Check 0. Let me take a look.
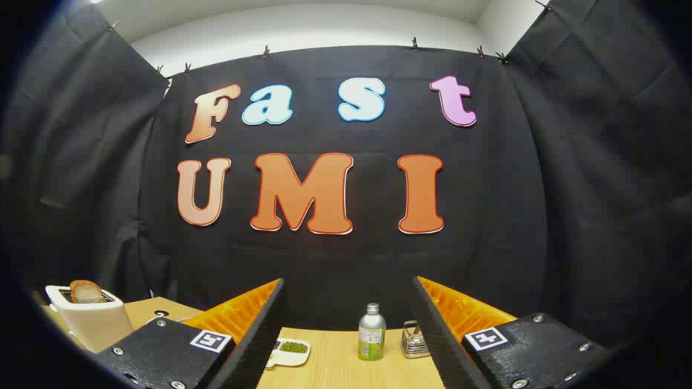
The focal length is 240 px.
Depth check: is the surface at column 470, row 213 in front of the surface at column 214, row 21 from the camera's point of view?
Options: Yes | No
Yes
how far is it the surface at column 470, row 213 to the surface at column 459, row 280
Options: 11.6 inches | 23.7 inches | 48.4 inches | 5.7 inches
11.6 inches
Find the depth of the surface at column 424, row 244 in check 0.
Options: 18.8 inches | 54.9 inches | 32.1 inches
32.1 inches
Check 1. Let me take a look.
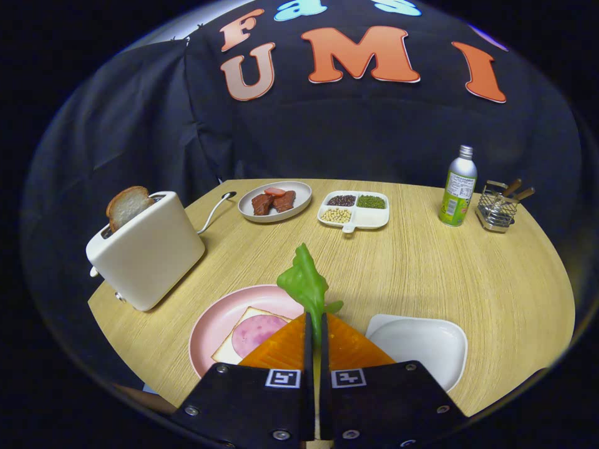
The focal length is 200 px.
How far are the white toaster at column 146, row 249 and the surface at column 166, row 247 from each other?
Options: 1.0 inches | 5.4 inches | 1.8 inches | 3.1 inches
1.8 inches
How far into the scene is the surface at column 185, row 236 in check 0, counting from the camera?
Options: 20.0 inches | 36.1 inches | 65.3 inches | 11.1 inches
36.1 inches
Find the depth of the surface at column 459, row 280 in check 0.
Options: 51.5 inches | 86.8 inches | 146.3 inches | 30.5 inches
30.5 inches
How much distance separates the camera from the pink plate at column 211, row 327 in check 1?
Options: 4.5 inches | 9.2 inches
9.2 inches
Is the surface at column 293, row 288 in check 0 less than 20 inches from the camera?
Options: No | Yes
No
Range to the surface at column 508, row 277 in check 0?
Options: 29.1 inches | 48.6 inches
29.1 inches
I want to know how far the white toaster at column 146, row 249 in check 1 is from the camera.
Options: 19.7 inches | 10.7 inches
10.7 inches
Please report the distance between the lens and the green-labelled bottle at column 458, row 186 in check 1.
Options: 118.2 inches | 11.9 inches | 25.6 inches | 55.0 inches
11.9 inches
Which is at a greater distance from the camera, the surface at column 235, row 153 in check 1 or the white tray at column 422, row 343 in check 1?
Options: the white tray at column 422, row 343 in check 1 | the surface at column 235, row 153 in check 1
the surface at column 235, row 153 in check 1
